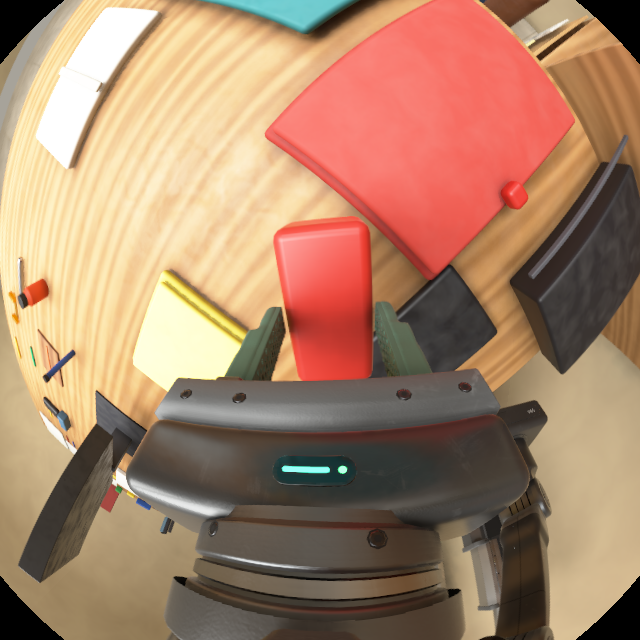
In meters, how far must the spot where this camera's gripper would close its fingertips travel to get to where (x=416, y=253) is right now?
0.17

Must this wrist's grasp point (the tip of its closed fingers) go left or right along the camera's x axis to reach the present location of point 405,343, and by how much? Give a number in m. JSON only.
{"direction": "right", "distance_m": 0.034}

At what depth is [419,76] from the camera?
6.28 inches

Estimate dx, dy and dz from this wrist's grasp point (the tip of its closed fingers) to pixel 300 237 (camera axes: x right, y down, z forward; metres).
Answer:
(-0.017, -0.046, -0.027)

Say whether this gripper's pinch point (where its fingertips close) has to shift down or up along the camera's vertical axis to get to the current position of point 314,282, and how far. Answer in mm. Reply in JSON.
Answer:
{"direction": "up", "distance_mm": 21}

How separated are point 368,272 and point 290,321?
6.1 centimetres

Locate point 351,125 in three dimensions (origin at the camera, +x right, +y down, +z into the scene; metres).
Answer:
(0.033, -0.202, 0.199)

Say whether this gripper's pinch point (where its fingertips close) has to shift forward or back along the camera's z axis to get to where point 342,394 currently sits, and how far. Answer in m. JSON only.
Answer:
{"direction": "back", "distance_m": 0.093}

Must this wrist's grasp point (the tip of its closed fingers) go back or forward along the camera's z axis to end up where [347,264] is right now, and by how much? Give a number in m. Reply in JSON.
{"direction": "back", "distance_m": 0.021}

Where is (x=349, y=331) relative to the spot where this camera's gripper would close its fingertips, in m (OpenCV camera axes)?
(0.014, 0.010, 0.001)

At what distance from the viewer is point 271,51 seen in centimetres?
17.2

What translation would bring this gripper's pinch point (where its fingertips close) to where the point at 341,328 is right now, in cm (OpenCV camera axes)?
(0.8, 0.8, 0.0)

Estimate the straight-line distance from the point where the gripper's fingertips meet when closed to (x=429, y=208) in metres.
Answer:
0.18

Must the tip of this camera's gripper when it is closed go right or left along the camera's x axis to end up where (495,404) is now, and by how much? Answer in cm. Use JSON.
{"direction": "right", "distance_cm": 4.6}

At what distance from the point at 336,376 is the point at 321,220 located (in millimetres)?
114

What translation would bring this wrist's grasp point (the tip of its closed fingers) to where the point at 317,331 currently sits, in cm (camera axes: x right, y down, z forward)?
(-0.8, 1.0, 0.2)

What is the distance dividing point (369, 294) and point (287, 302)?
0.05 metres

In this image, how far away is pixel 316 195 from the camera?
27.0cm

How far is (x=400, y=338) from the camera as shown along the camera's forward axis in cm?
11.6

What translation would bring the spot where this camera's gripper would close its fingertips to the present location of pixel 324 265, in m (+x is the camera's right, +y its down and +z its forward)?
(-0.003, -0.030, -0.020)
